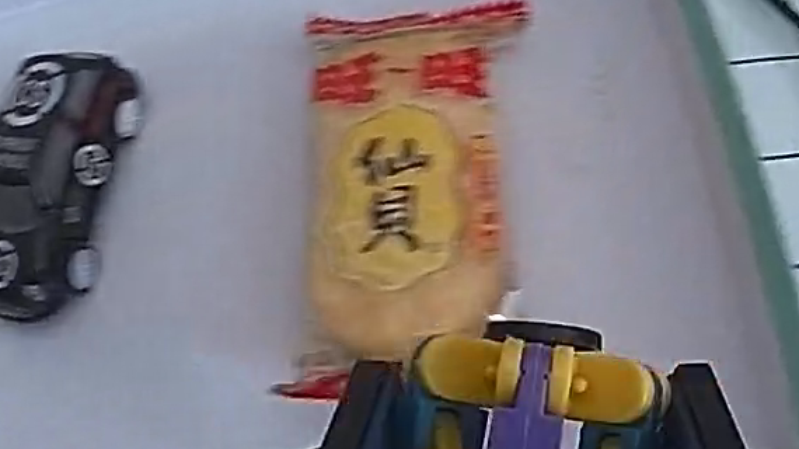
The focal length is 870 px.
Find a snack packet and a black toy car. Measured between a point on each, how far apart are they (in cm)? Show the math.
Snack packet: at (408, 261), depth ≈ 16.8 cm
Black toy car: at (51, 153), depth ≈ 18.8 cm
Gap across the image ≈ 9.4 cm
Depth gap = 18.8 - 16.8 = 2.0 cm
Straight-line distance = sqrt(gap across the image^2 + depth gap^2) = sqrt(9.4^2 + 2.0^2) = 9.6 cm
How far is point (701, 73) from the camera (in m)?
0.200
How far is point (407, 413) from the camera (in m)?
0.109
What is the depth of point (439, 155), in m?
0.180
